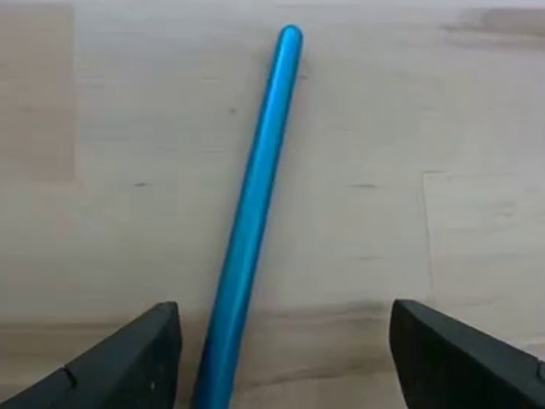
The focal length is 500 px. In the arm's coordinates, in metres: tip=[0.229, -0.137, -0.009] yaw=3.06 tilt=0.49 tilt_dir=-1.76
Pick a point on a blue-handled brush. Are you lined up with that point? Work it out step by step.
Blue-handled brush: at (248, 219)
Going straight down, the gripper lands at: (292, 332)
Error right in the image ~ -0.010 m
Error up in the image ~ 0.026 m
Image right, in the arm's axes = (cos(yaw), sin(yaw)) = (cos(3.06), sin(3.06)) = (-0.997, 0.082)
Image up, in the arm's axes = (-sin(yaw), cos(yaw)) = (-0.082, -0.997)
Move = error right * image right + error up * image up = -0.010 * (-0.997, 0.082) + 0.026 * (-0.082, -0.997) = (0.008, -0.027) m
New position = tip + move = (0.229, -0.137) + (0.008, -0.027) = (0.237, -0.164) m
Length of the move = sqrt(0.008**2 + (-0.027)**2) = 0.028 m
Lined up (within 0.02 m)? 0.028 >= 0.02, so no
